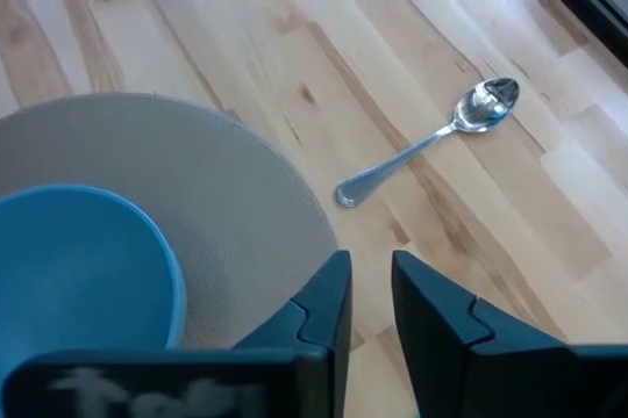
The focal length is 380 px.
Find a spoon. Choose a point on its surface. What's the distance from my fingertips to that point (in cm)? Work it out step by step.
Where the fingertips would meet: at (380, 271), depth ≈ 10.9 cm
Spoon: at (486, 105), depth ≈ 31.6 cm
Ahead = object depth - fingertip depth = 31.6 - 10.9 = 20.7 cm
Right of the fingertips ≈ 10.9 cm
Down from the fingertips ≈ -10.4 cm
Straight-line distance = √(ahead² + right² + down²) = √(20.7² + 10.9² + (-10.4)²) = 25.6 cm
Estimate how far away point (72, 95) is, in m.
0.323
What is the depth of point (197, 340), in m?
0.265
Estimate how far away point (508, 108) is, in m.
0.314
